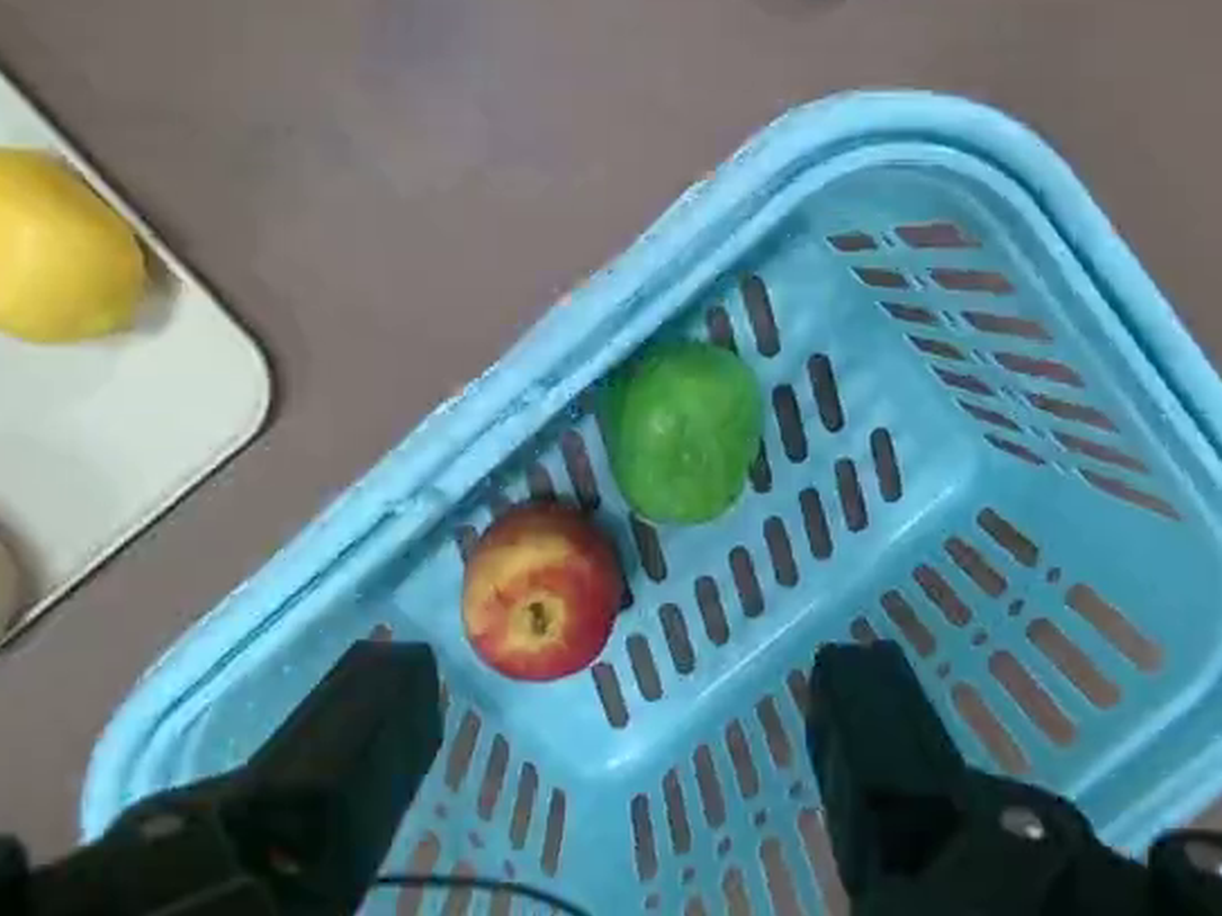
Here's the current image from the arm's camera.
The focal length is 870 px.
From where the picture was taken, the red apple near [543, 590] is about 0.350 m away.
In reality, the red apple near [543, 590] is 0.065 m wide.
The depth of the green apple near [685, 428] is 0.332 m.
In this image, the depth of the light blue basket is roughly 0.226 m.
